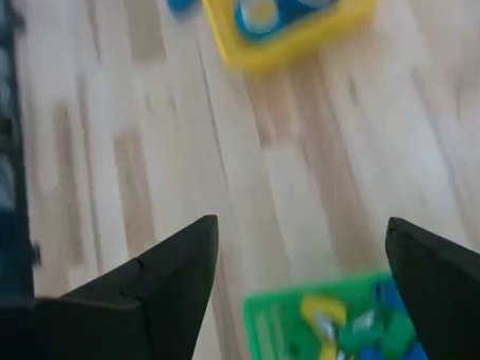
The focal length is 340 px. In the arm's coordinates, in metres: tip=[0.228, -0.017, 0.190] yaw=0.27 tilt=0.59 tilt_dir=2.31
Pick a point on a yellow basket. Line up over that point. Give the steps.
Yellow basket: pixel (262, 51)
Going straight down, the gripper lands at: (350, 229)
Gap right in the picture ≈ -0.068 m
Gap up in the picture ≈ 0.156 m
Picture right, in the arm's axes = (cos(yaw), sin(yaw)) = (cos(0.27), sin(0.27)) = (0.964, 0.267)
Picture up, in the arm's axes = (-sin(yaw), cos(yaw)) = (-0.267, 0.964)
Move = gap right × picture right + gap up × picture up = -0.068 × (0.964, 0.267) + 0.156 × (-0.267, 0.964) = (-0.107, 0.132) m
Target = tip + move = (0.228, -0.017) + (-0.107, 0.132) = (0.121, 0.115) m
Distance to move = √((-0.107)² + 0.132²) = 0.170 m
Lined up before the move (within 0.02 m)? 0.170 ≥ 0.02, so no
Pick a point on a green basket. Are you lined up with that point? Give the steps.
Green basket: pixel (281, 334)
Going straight down, the gripper lands at: (350, 229)
Gap right in the picture ≈ -0.062 m
Gap up in the picture ≈ -0.092 m
Picture right, in the arm's axes = (cos(yaw), sin(yaw)) = (cos(0.27), sin(0.27)) = (0.964, 0.267)
Picture up, in the arm's axes = (-sin(yaw), cos(yaw)) = (-0.267, 0.964)
Move = gap right × picture right + gap up × picture up = -0.062 × (0.964, 0.267) + (-0.092) × (-0.267, 0.964) = (-0.035, -0.105) m
Target = tip + move = (0.228, -0.017) + (-0.035, -0.105) = (0.193, -0.122) m
Distance to move = √((-0.035)² + (-0.105)²) = 0.111 m
Lined up (within 0.02 m)? 0.111 ≥ 0.02, so no
